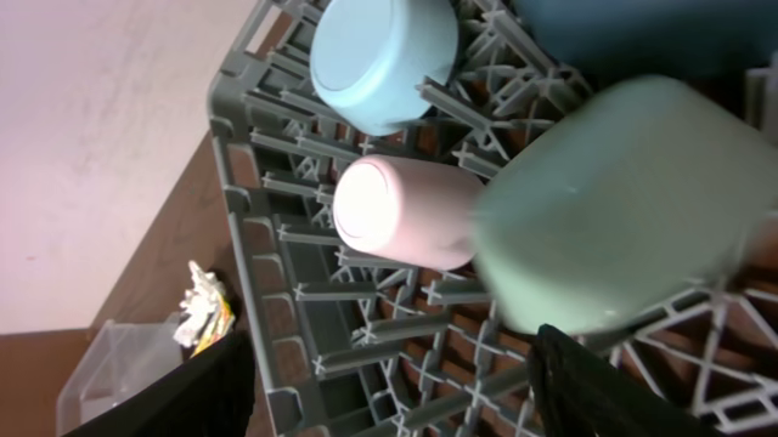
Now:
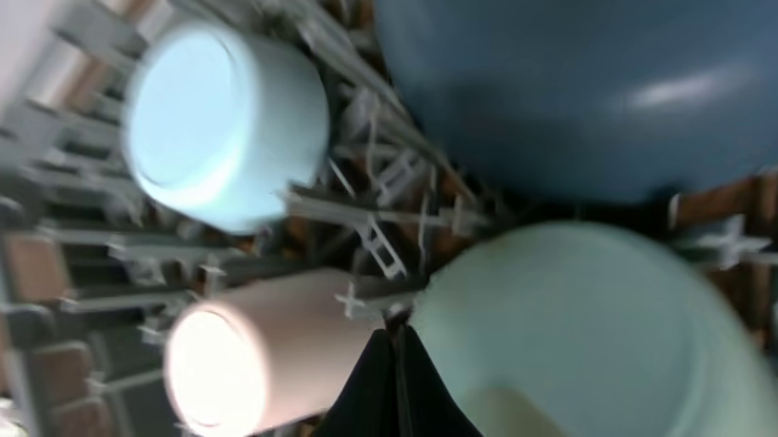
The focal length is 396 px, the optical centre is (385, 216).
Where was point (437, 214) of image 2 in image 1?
[542, 117]
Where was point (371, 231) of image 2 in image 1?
[486, 137]
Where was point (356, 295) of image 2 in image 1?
[468, 150]
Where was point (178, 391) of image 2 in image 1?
[339, 218]
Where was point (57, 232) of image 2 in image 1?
[259, 136]
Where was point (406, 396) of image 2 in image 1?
on the gripper
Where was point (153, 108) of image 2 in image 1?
[331, 37]
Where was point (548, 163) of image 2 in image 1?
[632, 39]
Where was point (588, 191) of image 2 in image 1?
[670, 63]
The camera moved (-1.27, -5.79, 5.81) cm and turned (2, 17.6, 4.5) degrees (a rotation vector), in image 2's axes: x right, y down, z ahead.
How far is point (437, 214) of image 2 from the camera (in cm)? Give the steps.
In image 1: (542, 117)
Lens distortion: small
Without the rotation = (542, 117) rotated by (-2, -17.6, -4.5) degrees = (405, 131)
Shift in y = 131 - 214 = -83 px
Pixels from centre = 131 - 216 = -85 px
Depth = (focal length * move down - pixels from centre * move ahead) / shift = (396 * (-5.79) - (-85) * 5.81) / (-83) = (-2292.84 - (-493.85)) / (-83) = -1798.99 / (-83) = 21.7 cm
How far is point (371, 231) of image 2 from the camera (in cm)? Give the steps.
In image 1: (486, 137)
Lens distortion: small
Without the rotation = (486, 137) rotated by (-2, -17.6, -4.5) degrees = (356, 151)
Shift in y = 151 - 231 = -80 px
Pixels from centre = 151 - 216 = -65 px
Depth = (focal length * move down - pixels from centre * move ahead) / shift = (396 * (-5.79) - (-65) * 5.81) / (-80) = (-2292.84 - (-377.65)) / (-80) = -1915.19 / (-80) = 23.9 cm
